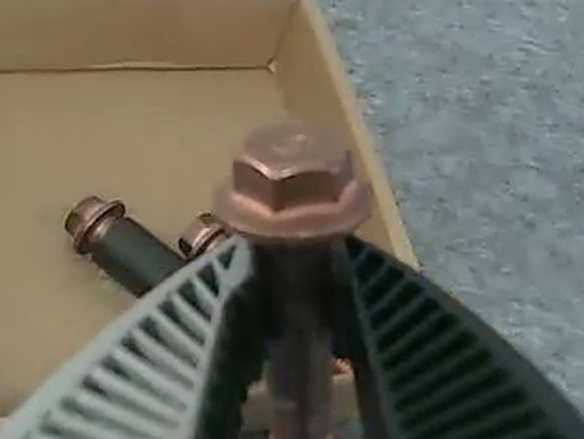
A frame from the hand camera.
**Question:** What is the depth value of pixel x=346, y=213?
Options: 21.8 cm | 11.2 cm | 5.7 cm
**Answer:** 11.2 cm

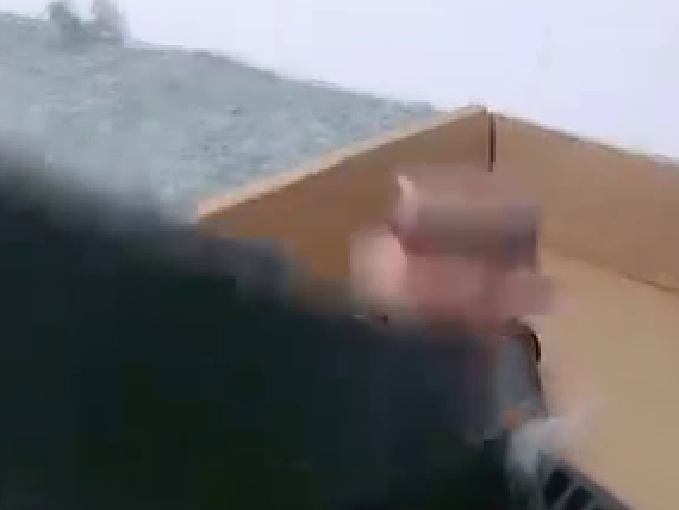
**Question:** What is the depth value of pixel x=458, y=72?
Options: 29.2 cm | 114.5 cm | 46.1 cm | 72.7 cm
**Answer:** 46.1 cm

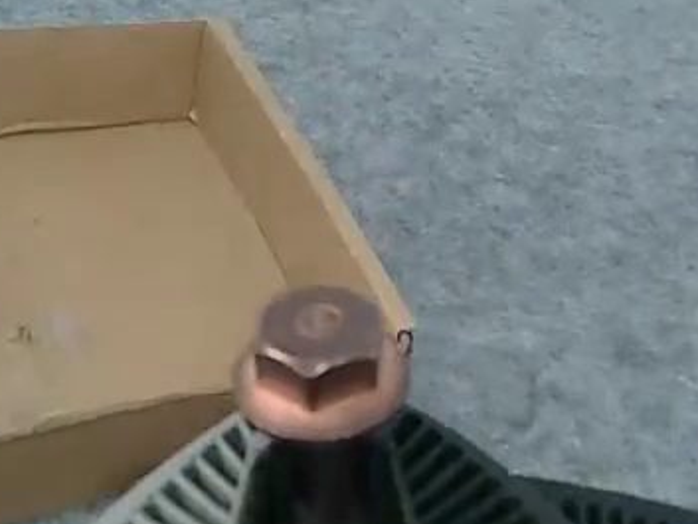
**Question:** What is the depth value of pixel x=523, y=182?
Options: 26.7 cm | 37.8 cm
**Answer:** 37.8 cm

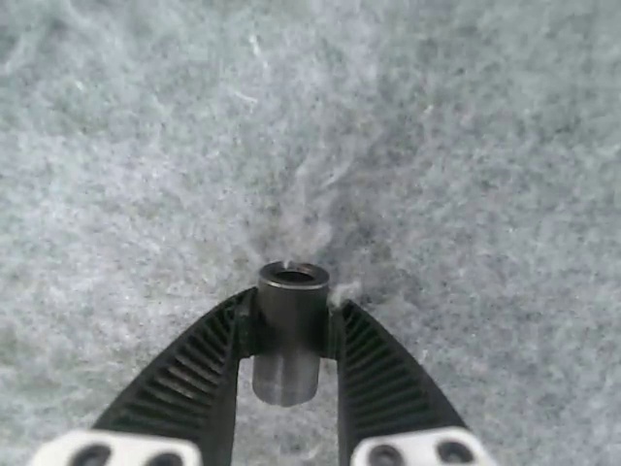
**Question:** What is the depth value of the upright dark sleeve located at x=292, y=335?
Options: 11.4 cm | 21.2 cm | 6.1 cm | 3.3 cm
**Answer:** 11.4 cm

